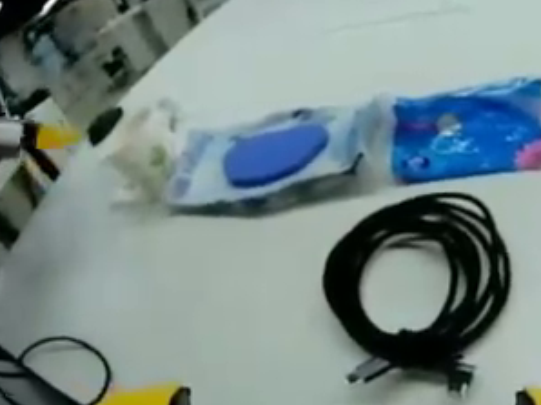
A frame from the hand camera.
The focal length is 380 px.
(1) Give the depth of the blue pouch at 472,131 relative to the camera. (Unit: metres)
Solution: About 0.260 m
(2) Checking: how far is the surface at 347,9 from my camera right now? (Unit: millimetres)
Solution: About 604 mm
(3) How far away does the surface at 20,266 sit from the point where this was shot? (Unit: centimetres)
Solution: About 51.7 cm
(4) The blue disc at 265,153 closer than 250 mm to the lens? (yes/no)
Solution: No
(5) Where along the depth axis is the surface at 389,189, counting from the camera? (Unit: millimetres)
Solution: About 274 mm
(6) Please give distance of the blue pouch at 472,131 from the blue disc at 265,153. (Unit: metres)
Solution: About 0.184 m
